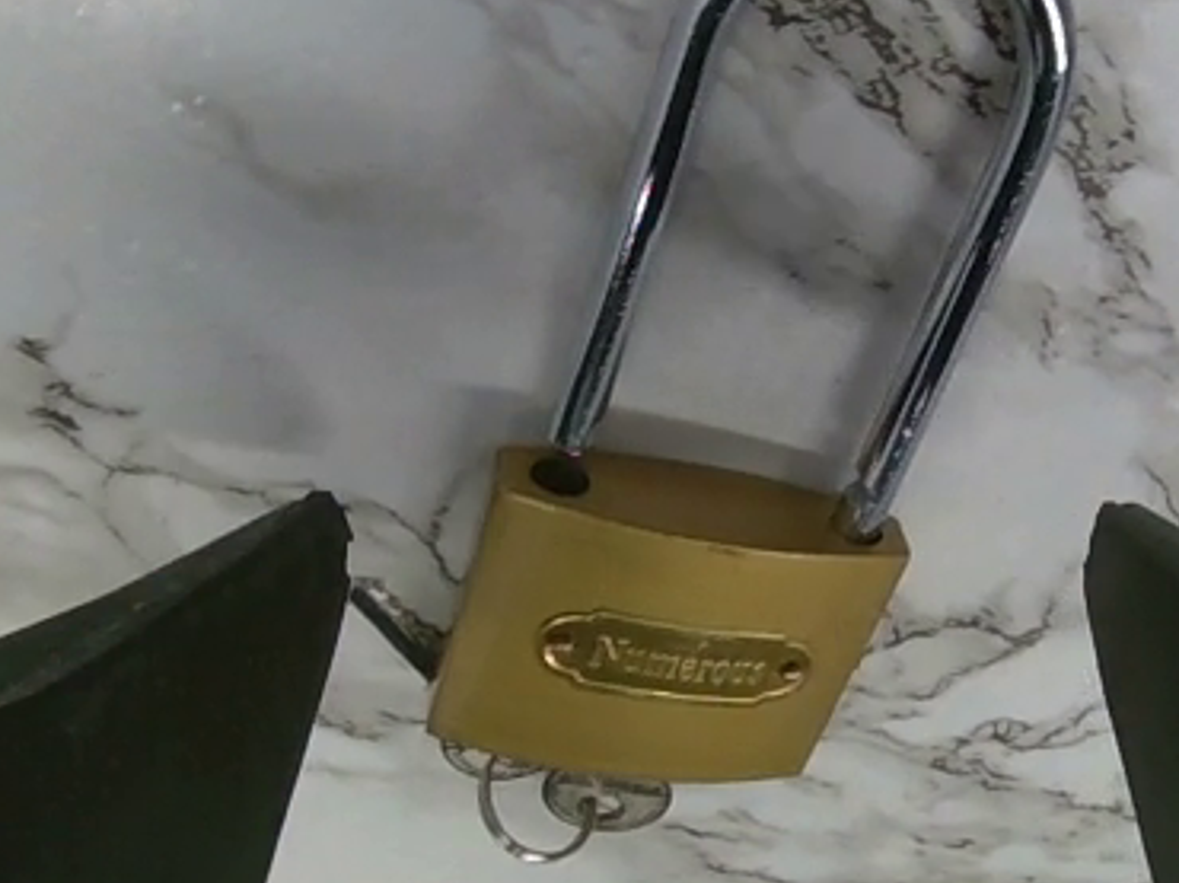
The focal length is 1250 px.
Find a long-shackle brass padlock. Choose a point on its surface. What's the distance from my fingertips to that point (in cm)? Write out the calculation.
Where the fingertips would meet: pixel (713, 536), depth ≈ 14.9 cm
Long-shackle brass padlock: pixel (670, 616), depth ≈ 16.4 cm
Ahead = object depth − fingertip depth = 16.4 − 14.9 = 1.5 cm
Right of the fingertips ≈ -0.6 cm
Down from the fingertips ≈ 1.2 cm
Total distance = √(ahead² + right² + down²) = √(1.5² + (-0.6)² + 1.2²) = 2.0 cm
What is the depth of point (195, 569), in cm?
11.8
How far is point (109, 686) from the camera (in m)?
0.095
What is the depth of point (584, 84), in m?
0.140
